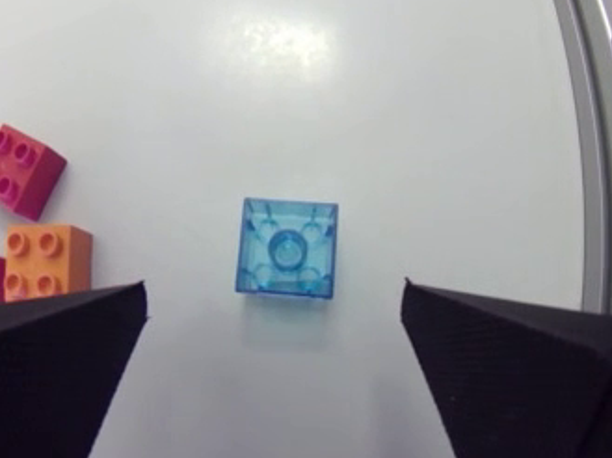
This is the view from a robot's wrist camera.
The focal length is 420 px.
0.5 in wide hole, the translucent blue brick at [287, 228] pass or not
no

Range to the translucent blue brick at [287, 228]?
~14.0 cm

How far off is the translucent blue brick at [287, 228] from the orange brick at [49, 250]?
~9.0 cm

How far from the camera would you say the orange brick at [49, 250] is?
~14.3 cm

